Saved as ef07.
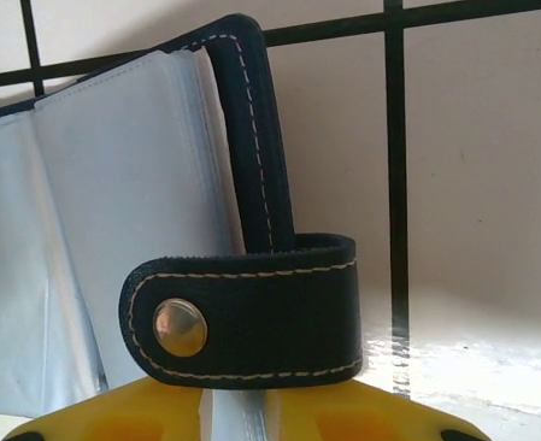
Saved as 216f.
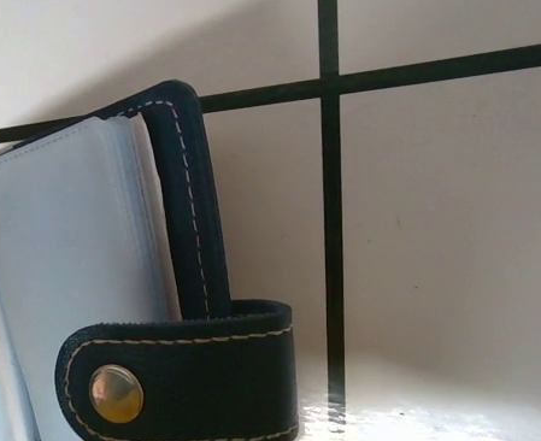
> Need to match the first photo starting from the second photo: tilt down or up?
down
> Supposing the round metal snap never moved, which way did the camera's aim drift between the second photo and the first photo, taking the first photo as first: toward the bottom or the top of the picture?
the top
